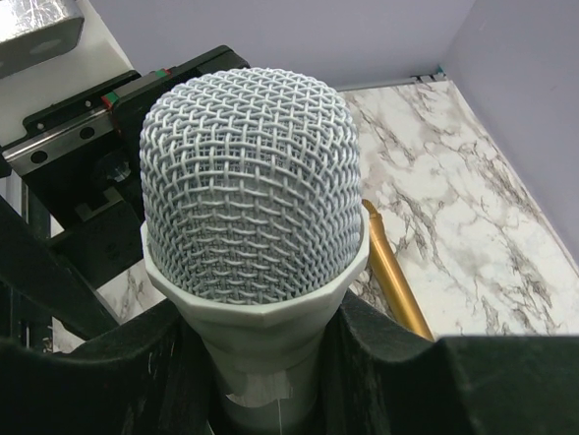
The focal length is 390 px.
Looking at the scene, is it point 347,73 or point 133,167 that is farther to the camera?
point 347,73

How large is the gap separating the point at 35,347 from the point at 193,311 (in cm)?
46.1

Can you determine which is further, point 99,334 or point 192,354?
point 99,334

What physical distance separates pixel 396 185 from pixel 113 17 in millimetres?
460

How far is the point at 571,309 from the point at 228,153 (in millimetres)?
639

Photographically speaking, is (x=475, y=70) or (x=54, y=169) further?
(x=475, y=70)

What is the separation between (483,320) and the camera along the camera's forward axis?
1.672 ft

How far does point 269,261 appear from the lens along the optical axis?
67 mm

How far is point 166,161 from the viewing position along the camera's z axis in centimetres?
6.4

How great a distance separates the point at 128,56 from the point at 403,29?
1.491ft

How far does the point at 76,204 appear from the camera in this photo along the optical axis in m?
0.173

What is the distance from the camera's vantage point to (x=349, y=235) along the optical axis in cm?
7.5

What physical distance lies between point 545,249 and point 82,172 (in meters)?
0.634

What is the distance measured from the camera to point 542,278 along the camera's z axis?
0.554 meters

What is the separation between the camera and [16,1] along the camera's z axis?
0.338 feet

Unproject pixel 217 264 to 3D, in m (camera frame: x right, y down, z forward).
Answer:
(-0.013, 0.008, 0.068)

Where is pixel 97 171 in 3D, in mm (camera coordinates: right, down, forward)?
(-86, -20, 170)

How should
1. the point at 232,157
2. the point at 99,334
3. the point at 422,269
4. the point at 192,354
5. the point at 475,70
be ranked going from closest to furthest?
the point at 232,157 < the point at 192,354 < the point at 99,334 < the point at 422,269 < the point at 475,70

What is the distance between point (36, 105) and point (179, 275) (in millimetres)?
112

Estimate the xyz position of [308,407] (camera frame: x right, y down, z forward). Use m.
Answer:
(0.005, 0.052, 0.105)

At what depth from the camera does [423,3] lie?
633 millimetres

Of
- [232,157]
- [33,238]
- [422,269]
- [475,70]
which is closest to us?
[232,157]

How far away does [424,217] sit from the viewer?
0.576 m
